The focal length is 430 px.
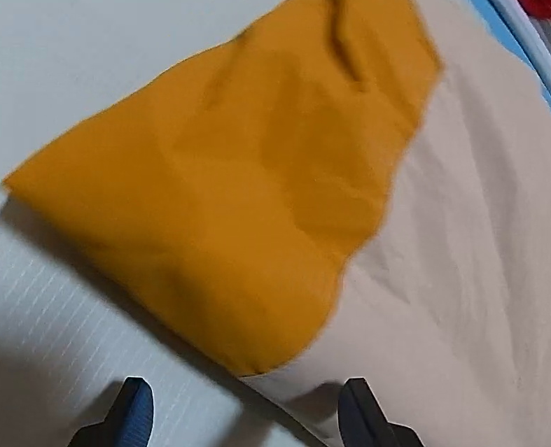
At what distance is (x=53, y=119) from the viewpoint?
0.462 feet

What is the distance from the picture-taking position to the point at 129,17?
17.2 cm

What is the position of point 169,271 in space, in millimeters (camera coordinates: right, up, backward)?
(-30, -13, -119)

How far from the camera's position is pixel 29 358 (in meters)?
0.116

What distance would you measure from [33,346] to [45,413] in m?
0.022

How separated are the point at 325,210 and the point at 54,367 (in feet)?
0.352

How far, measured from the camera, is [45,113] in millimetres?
139

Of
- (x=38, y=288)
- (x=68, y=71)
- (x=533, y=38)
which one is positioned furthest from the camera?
(x=533, y=38)

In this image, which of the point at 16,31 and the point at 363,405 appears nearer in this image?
the point at 363,405

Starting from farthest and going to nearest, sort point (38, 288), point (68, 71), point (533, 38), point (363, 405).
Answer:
point (533, 38) > point (68, 71) > point (38, 288) > point (363, 405)

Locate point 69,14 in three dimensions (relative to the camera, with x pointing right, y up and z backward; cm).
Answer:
(-8.5, 9.2, -15.4)

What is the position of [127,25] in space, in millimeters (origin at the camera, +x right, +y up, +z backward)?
(-63, 90, -170)

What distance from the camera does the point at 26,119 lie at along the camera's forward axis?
134mm

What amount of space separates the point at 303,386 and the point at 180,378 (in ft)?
0.148

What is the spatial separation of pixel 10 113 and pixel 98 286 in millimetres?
72

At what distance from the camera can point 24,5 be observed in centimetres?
14.2

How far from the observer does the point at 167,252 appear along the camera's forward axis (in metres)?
0.117

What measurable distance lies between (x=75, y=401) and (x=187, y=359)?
0.044m

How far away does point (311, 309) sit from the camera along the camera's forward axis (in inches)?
5.11

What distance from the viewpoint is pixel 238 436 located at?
0.502 ft

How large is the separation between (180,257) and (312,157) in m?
0.064

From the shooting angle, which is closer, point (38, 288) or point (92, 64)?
point (38, 288)

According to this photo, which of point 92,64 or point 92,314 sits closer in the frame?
point 92,314
